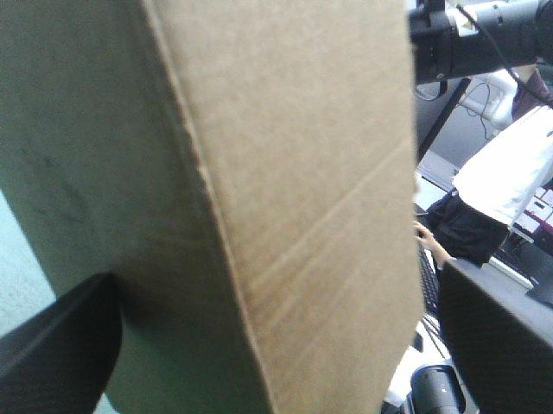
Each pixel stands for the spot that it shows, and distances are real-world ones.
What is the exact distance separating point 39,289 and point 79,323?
15.32 inches

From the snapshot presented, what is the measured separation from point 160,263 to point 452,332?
7.6cm

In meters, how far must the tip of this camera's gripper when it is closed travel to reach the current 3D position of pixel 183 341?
0.03

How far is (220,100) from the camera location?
82 mm

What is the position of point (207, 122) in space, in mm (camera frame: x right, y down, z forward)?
(-12, -12, 79)

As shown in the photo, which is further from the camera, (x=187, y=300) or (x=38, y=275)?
(x=38, y=275)

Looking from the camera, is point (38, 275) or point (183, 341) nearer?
point (183, 341)

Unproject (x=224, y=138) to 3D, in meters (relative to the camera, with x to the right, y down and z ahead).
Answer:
(-0.009, -0.009, 0.083)

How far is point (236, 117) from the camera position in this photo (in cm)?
8.5

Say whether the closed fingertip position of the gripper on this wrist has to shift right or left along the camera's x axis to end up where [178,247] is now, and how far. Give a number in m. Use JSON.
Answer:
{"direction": "left", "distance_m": 0.022}

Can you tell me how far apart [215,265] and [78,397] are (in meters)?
0.04

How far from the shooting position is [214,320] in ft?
0.31

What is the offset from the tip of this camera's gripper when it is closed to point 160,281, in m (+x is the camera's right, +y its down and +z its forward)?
(-0.028, -0.009, -0.018)

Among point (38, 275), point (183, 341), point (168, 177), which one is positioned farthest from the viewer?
point (38, 275)

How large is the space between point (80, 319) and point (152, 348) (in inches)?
1.21

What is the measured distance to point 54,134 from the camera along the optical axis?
0.344ft

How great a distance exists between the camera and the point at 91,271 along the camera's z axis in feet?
0.42

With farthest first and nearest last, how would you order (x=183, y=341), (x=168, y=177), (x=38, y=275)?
(x=38, y=275) > (x=183, y=341) > (x=168, y=177)

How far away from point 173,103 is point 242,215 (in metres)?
0.03

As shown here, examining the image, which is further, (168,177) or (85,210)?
(85,210)

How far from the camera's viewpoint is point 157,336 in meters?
0.12

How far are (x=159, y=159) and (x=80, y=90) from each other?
25 mm

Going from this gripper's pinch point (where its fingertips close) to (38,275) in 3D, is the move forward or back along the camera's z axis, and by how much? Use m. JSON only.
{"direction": "forward", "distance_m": 0.322}

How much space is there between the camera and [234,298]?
0.09 metres

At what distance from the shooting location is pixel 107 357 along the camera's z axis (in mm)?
110

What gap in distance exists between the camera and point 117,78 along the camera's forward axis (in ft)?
0.26

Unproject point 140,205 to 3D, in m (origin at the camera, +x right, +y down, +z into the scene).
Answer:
(-0.029, 0.004, 0.093)
